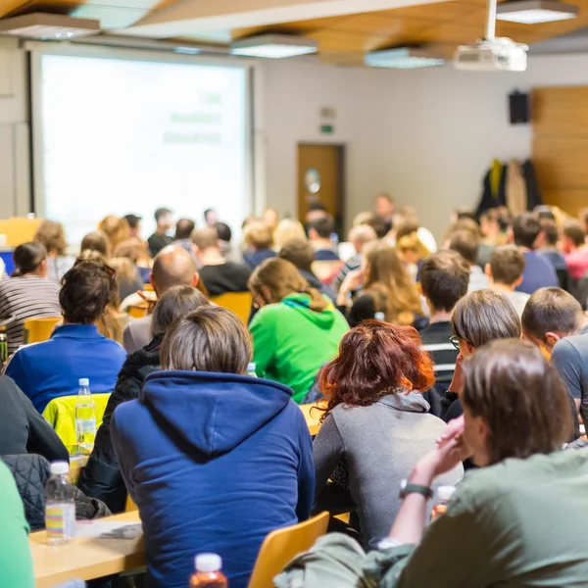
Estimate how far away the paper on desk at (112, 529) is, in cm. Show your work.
Endpoints: (75, 528), (142, 530)
Actual span ≈ 18.5 cm
Span in pixels = √((142 − 75)² + (530 − 528)²) = 67 px
Focal length ≈ 980 px
Distance = focal length × actual span ÷ span in pixels = 980 × 18.5 ÷ 67 = 270.6 cm
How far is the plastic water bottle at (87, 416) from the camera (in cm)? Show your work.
Endpoints: (85, 378), (85, 455)
Actual span ≈ 28.9 cm
Span in pixels = 455 − 378 = 77 px
Distance = focal length × actual span ÷ span in pixels = 980 × 28.9 ÷ 77 = 367.8 cm
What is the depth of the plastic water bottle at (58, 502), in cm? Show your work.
Endpoints: (59, 461), (59, 543)
Actual span ≈ 21.5 cm
Span in pixels = 543 − 461 = 82 px
Distance = focal length × actual span ÷ span in pixels = 980 × 21.5 ÷ 82 = 257.0 cm
